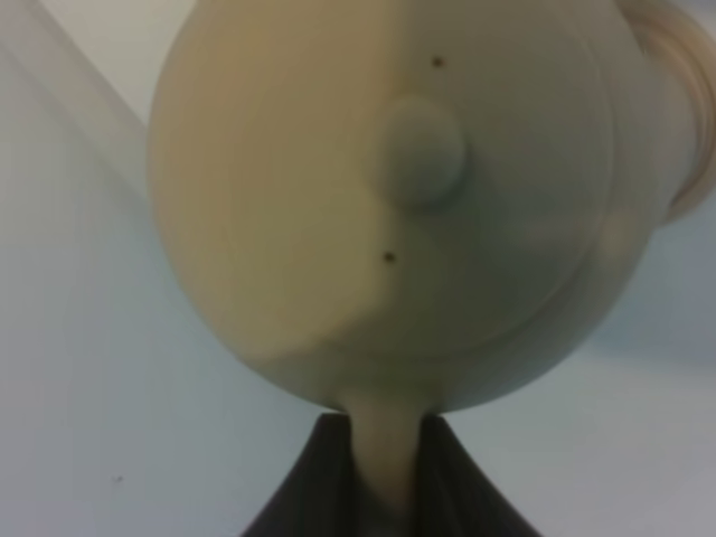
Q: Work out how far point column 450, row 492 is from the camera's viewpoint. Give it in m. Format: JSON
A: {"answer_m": 0.092}
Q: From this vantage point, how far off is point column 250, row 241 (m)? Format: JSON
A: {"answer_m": 0.107}
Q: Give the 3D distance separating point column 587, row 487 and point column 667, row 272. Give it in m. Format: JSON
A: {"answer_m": 0.128}
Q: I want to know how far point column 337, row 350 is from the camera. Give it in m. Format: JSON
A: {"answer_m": 0.109}
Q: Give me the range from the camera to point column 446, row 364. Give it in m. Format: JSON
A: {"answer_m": 0.110}
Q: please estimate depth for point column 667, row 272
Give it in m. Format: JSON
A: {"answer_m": 0.224}
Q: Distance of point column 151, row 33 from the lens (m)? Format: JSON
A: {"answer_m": 0.299}
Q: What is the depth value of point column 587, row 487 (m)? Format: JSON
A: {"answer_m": 0.308}
